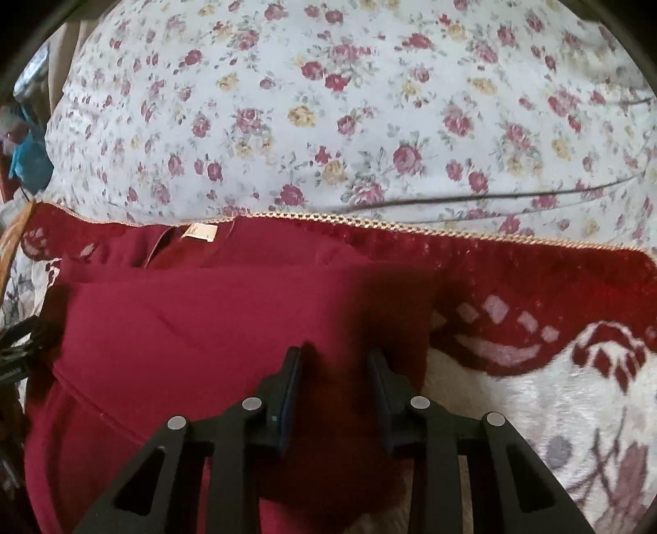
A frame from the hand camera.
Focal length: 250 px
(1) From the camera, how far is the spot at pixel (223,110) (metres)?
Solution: 0.194 m.
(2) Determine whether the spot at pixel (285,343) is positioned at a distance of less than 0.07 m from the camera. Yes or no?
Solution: No.
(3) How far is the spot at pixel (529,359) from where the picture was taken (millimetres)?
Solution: 133 mm.
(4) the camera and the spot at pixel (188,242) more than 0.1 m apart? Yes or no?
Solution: Yes.
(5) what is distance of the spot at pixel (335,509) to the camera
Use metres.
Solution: 0.080 m.
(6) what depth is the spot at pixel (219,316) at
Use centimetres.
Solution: 14.0 cm.
